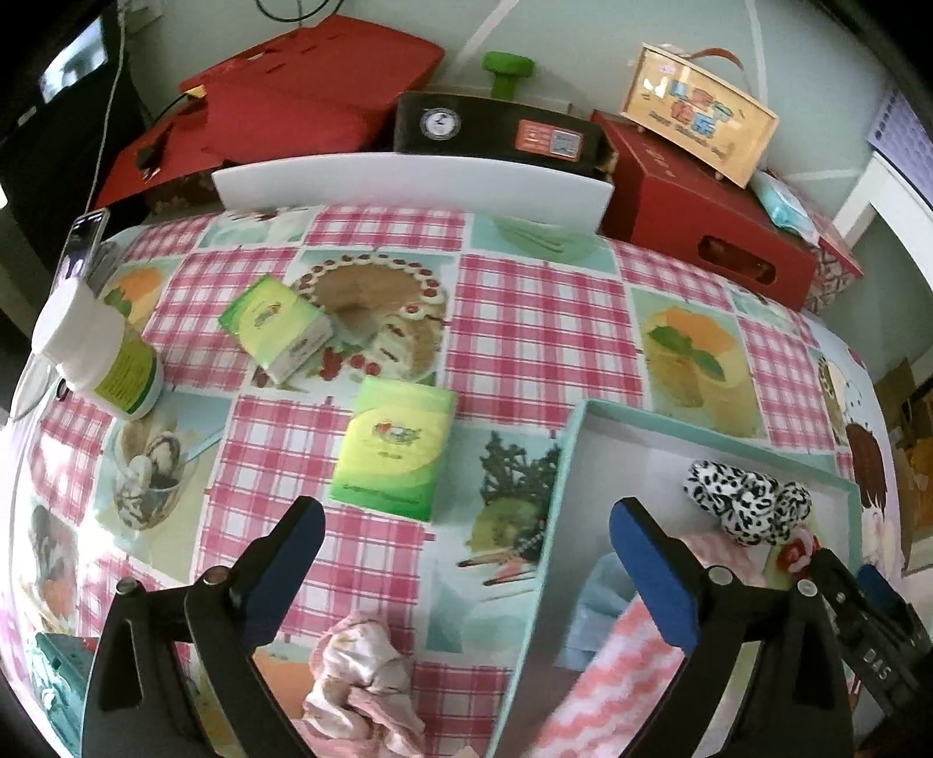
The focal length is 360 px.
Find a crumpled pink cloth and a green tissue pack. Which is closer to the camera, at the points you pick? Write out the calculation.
Crumpled pink cloth: at (361, 694), depth ≈ 10.2 cm
Green tissue pack: at (394, 449), depth ≈ 15.3 cm
Comparison: 10.2 < 15.3
Answer: crumpled pink cloth
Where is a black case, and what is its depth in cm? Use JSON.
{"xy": [501, 129], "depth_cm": 23.6}
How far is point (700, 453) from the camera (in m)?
0.177
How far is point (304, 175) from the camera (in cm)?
26.6
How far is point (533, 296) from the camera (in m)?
0.227
